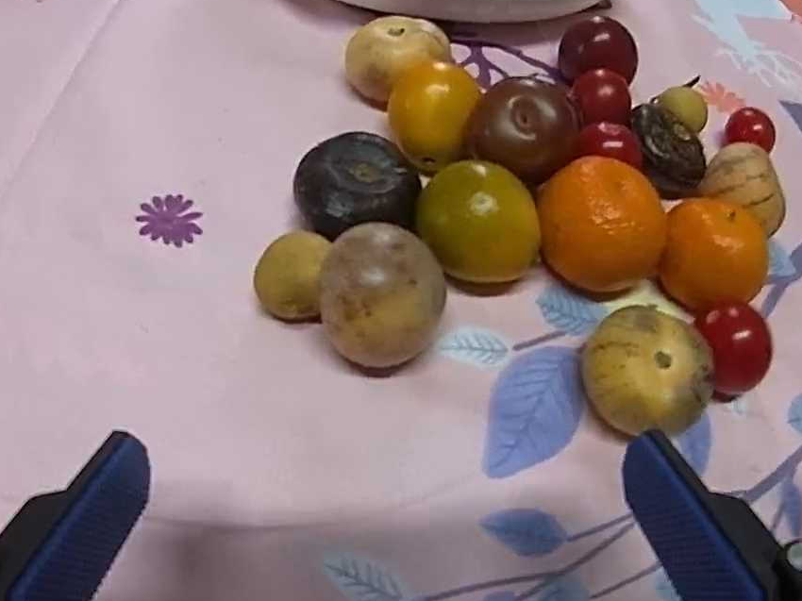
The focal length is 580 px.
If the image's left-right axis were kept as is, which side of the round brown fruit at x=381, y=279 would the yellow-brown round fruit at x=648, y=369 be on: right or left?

Right.

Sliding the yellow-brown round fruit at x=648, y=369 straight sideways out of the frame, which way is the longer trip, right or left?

Left.

